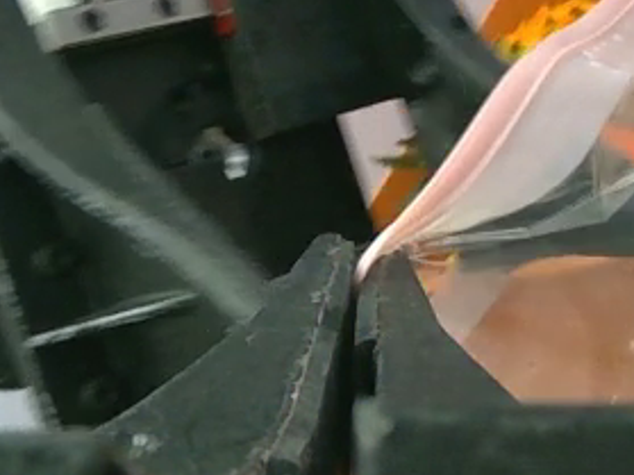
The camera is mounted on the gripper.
Relative to the camera, pixel [376, 301] sits at a depth of twelve centimetres.
Relative to the camera, pixel [353, 201] sits at a depth of twenty-seven centimetres.
Relative to the camera, pixel [503, 430] sits at a depth of three centimetres.
Relative to the camera, pixel [94, 230] sits at a depth of twenty centimetres.
Relative to the camera, pixel [246, 155] sits at a depth of twenty-five centimetres.
Relative to the camera, pixel [289, 314] sits at a depth of eleven centimetres.
Relative to the camera, pixel [232, 294] sits at a depth of seventeen centimetres.
The straight-line distance between pixel [503, 430] and pixel [94, 230] is seventeen centimetres.
